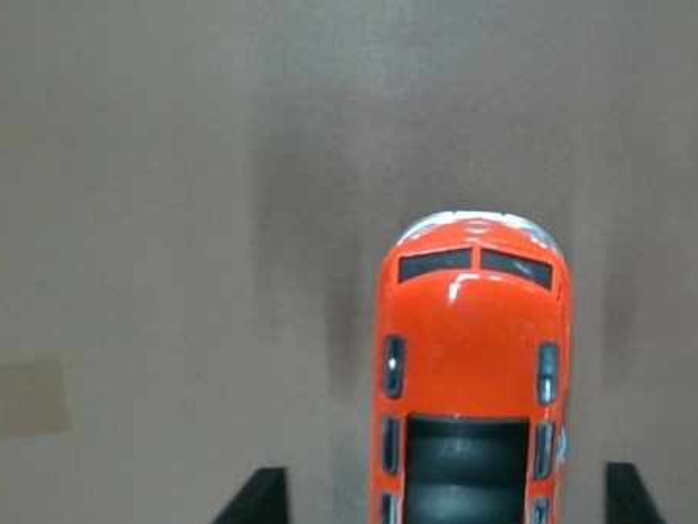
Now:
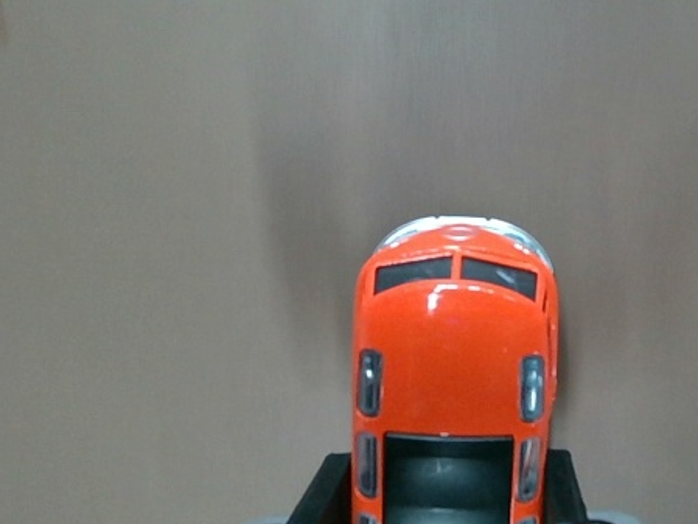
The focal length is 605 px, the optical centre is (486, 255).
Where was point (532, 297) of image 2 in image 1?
moved
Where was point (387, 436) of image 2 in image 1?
moved
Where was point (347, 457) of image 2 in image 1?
on the gripper
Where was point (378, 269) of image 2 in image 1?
moved
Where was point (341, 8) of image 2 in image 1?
[371, 422]
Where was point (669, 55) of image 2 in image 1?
[660, 473]
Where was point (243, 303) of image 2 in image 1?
out of view
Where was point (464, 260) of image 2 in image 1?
moved
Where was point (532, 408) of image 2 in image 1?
moved
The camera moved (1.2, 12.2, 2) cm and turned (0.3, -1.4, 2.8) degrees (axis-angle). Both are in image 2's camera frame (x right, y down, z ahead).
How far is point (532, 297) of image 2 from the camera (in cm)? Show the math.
Same point in image 1: it moved, so can't triangulate
Depth by eye ≈ 13.2 cm
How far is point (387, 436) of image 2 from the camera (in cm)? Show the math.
Same point in image 1: it moved, so can't triangulate
Depth by eye ≈ 12.8 cm
